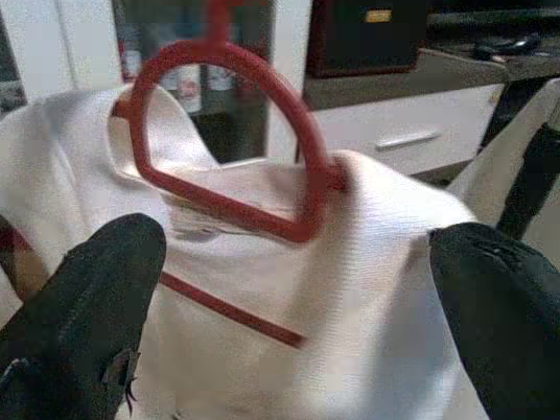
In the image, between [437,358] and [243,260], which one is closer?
[437,358]

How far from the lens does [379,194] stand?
0.337ft

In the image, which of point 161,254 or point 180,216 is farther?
point 180,216

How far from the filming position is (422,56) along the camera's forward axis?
0.95m

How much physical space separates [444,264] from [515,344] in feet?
0.08

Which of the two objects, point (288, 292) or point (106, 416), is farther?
point (288, 292)

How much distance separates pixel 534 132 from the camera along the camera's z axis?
349mm

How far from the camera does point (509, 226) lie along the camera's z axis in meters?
0.39

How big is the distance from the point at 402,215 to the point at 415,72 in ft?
2.90

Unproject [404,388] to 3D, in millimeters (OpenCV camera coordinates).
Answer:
(32, 46, 111)

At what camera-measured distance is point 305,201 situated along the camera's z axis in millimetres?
122

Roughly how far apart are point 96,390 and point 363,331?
0.07 meters

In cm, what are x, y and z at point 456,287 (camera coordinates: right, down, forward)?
(3.7, 1.6, 9.0)

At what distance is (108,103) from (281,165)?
0.08m

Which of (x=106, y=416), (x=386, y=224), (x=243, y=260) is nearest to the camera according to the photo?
(x=106, y=416)

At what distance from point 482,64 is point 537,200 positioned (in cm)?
74.9

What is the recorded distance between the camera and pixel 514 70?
103.9 centimetres

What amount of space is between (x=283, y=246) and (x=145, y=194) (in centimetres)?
6.8

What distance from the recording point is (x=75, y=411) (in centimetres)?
6.3

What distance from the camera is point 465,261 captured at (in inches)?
3.41

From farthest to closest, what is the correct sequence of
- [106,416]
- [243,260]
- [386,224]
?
1. [243,260]
2. [386,224]
3. [106,416]

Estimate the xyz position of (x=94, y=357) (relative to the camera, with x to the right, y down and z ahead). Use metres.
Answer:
(-0.030, 0.024, 0.066)

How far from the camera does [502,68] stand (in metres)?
1.01
